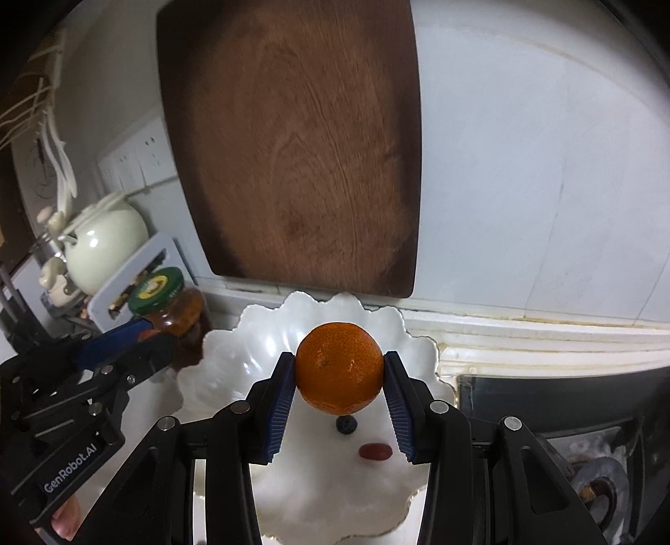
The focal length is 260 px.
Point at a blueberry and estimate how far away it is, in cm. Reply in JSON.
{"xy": [346, 424], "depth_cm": 23.5}
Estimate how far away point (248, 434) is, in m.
0.07
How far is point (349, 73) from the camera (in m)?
0.14
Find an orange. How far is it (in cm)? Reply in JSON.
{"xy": [339, 368], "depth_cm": 10.5}
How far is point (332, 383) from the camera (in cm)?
10.4
